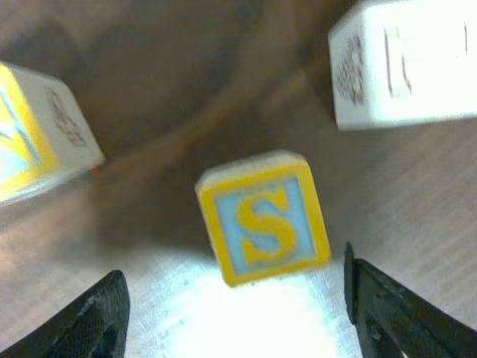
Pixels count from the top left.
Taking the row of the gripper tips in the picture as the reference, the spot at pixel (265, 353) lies below it.
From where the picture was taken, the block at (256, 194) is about 8.4 cm away.
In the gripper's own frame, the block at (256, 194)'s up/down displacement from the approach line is 3.2 cm up.
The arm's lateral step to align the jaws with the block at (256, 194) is 0.7 cm right.
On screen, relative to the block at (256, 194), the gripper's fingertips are lower.
